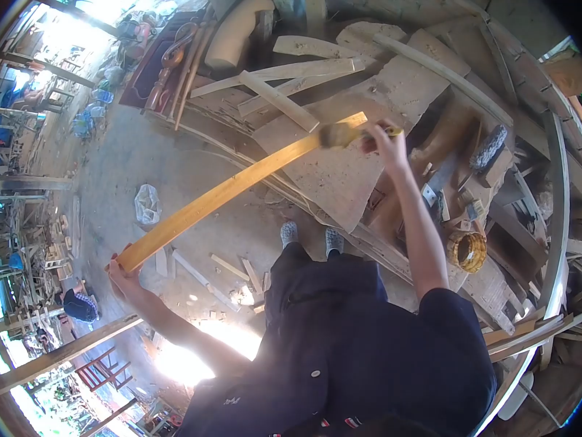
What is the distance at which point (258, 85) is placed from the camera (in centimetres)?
72.8

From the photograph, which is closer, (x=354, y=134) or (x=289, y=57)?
(x=354, y=134)

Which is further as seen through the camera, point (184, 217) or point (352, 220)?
point (352, 220)

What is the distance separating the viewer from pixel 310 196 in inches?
27.81

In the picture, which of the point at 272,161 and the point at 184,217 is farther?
the point at 272,161

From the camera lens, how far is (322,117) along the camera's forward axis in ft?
2.233

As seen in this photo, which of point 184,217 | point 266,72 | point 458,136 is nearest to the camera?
point 184,217

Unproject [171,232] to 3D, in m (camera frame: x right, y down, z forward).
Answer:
(-0.216, 0.023, 0.363)

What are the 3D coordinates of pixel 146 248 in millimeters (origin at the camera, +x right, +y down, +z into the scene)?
(-258, 52, 337)

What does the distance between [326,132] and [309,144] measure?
2.07 inches

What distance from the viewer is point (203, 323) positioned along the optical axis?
170.0cm

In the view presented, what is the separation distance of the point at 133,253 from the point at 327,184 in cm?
56.2

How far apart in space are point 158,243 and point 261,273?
1287 millimetres

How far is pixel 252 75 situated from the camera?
0.738 metres

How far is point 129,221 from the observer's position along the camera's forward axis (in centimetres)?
185.3

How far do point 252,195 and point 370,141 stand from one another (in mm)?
1231

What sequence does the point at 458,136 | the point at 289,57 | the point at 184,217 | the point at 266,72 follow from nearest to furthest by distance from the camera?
the point at 184,217 → the point at 458,136 → the point at 266,72 → the point at 289,57

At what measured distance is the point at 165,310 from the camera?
0.342 m

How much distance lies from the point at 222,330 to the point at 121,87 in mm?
3130

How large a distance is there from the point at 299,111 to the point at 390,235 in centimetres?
49.9

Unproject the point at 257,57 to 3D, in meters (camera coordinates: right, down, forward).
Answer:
(-0.178, -0.895, 0.994)

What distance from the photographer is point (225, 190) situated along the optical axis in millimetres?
416

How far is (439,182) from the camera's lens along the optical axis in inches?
23.08
